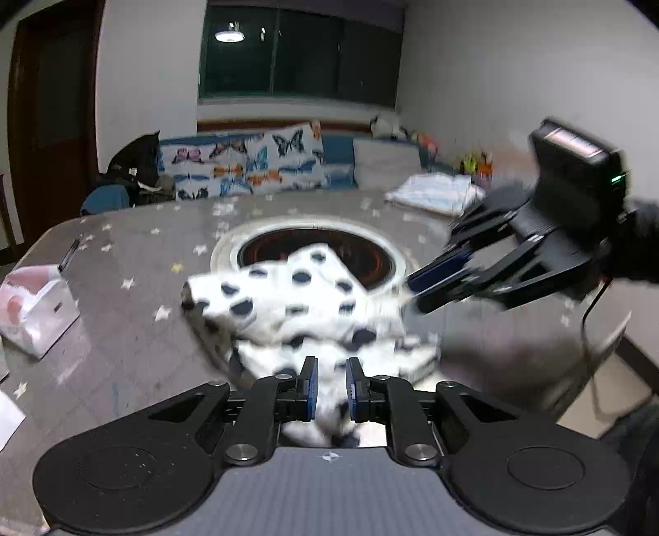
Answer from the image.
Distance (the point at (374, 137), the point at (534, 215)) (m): 2.47
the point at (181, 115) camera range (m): 1.72
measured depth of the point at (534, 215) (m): 0.21
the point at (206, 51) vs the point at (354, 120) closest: point at (206, 51)
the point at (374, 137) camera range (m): 2.35
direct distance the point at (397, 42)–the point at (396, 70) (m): 0.36
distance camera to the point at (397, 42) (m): 2.48
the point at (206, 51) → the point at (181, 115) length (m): 0.93
